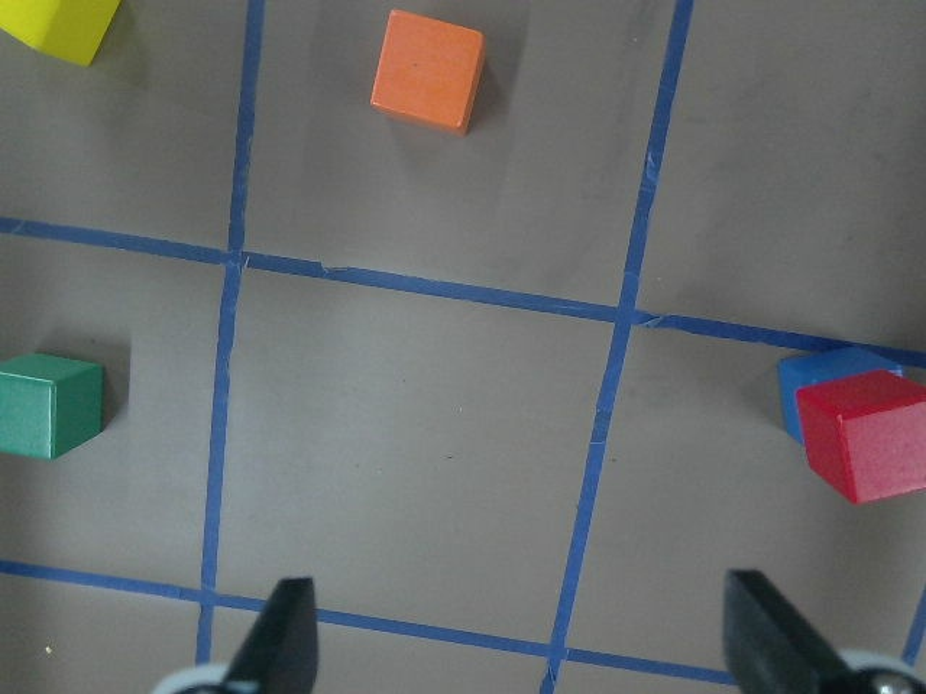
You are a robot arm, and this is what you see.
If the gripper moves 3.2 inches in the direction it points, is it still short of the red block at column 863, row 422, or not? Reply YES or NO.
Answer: YES
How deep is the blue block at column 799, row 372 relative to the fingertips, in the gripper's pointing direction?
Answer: 236 millimeters
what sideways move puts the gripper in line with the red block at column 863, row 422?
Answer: right by 182 millimeters
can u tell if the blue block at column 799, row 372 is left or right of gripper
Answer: right
